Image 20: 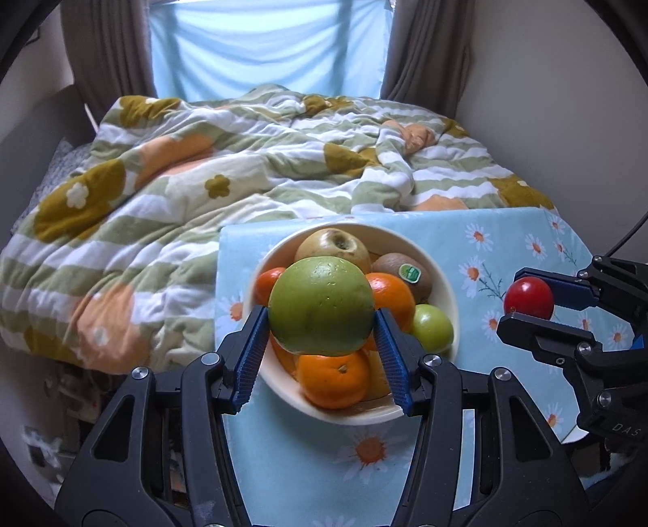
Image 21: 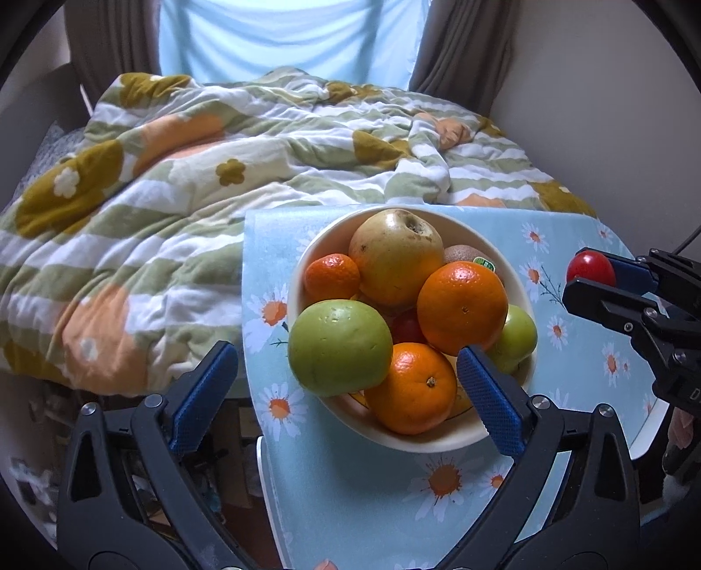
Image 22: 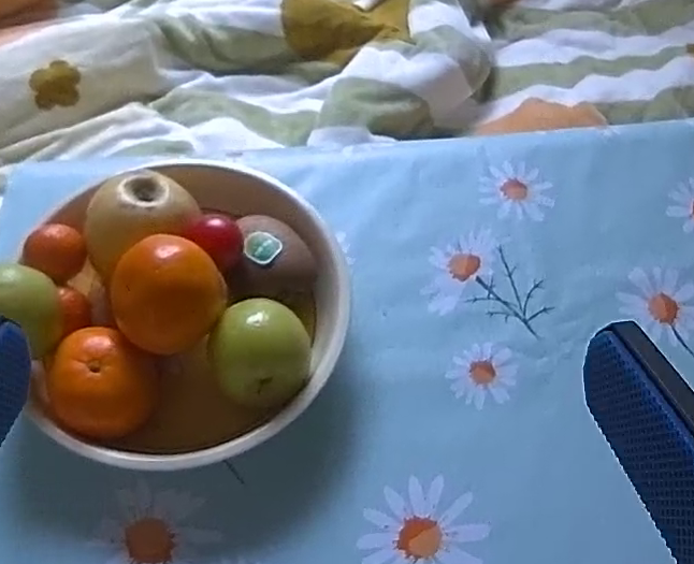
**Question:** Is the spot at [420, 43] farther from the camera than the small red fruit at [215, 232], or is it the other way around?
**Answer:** spot at [420, 43]

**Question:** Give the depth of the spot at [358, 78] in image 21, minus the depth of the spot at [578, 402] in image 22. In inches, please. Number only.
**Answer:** 31.9

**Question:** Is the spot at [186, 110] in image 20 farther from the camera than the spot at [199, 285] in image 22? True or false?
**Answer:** True

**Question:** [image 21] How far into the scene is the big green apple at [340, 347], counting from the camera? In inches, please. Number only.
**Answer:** 4.3

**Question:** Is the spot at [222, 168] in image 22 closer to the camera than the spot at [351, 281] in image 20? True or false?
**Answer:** False

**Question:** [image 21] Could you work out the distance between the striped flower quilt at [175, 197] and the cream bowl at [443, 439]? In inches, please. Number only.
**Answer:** 23.0

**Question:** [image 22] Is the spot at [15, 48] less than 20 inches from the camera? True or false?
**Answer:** False

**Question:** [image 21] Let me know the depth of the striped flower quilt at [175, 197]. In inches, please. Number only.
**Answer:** 18.2

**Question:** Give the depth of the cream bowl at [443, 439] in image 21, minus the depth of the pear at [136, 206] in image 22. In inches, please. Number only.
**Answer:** -8.2

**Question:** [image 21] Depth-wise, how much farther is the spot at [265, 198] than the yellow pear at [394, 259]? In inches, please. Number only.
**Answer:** 13.7

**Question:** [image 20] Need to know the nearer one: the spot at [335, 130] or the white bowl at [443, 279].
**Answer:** white bowl at [443, 279]

